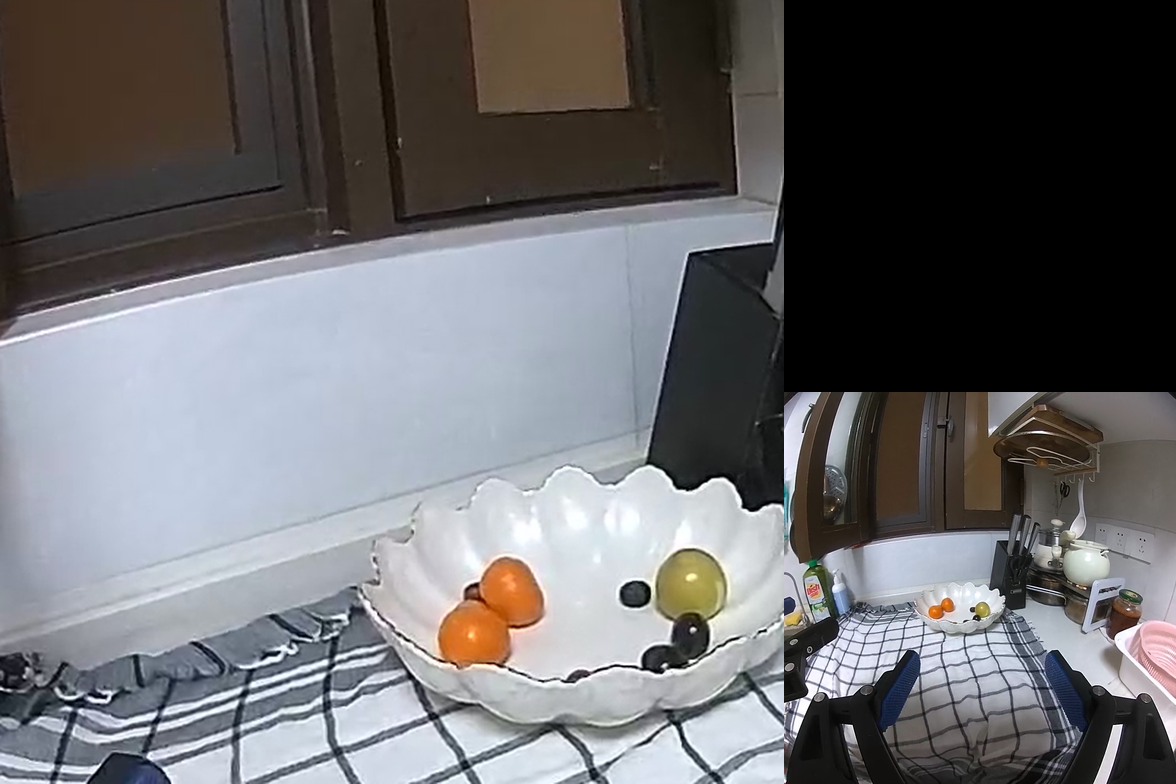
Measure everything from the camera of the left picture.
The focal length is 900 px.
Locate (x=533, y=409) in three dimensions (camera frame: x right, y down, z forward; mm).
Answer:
(114, 13, 721)

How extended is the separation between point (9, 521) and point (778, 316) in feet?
1.76

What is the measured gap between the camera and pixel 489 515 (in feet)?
2.13

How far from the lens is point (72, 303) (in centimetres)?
62.4

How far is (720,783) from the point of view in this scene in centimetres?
40.2

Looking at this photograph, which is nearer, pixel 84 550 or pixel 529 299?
pixel 84 550

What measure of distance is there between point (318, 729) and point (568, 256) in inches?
16.09

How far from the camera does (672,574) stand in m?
0.54

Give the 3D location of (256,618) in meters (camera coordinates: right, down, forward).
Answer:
(-0.103, 0.164, 0.646)

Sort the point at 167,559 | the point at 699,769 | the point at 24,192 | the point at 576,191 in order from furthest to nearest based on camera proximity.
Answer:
the point at 576,191
the point at 24,192
the point at 167,559
the point at 699,769

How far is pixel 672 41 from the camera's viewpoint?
2.524ft

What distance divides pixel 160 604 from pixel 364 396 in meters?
0.21

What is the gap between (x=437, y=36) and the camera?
0.69m

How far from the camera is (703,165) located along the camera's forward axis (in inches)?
31.86

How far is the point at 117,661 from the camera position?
59.3cm

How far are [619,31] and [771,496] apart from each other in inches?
18.00

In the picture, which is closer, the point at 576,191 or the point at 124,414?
the point at 124,414

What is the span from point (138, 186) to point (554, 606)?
1.540ft

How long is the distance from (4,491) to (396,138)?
15.64 inches

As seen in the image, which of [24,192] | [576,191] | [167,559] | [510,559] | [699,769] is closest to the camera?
[699,769]

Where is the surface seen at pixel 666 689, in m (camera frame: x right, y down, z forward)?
(0.137, 0.150, 0.422)

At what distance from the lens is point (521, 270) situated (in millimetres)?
691

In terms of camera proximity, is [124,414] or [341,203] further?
[341,203]
